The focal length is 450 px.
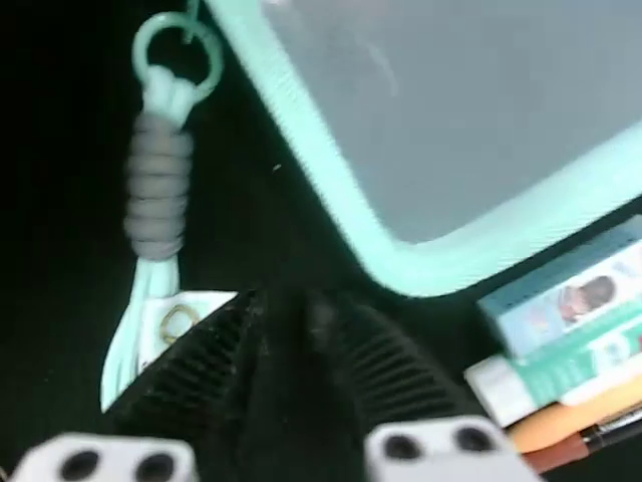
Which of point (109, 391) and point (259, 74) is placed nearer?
point (259, 74)

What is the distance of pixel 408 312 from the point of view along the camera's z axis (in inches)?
5.92

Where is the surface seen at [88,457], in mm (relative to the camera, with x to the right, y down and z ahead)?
(-37, 36, 74)

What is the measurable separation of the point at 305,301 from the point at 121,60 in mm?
88

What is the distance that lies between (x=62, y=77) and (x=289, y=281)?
87 millimetres

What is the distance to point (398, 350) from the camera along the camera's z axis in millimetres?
102

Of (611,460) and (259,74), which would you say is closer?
(259,74)

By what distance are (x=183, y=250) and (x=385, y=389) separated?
78 mm

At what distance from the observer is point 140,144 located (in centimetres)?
12.2

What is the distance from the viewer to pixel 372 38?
13.0 centimetres

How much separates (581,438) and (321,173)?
125 millimetres

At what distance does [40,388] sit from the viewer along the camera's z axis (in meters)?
0.147

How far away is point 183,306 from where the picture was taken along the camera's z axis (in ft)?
0.464

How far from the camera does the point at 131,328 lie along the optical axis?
5.59 inches

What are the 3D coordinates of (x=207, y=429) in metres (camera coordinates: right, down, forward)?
(-0.020, 0.036, 0.083)

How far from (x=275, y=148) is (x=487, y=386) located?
0.324ft

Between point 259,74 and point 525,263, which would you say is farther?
point 525,263

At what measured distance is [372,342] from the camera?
0.106 m

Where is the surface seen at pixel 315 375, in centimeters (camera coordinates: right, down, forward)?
(0.0, 4.7, 15.3)

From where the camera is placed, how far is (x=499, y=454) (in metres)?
0.075
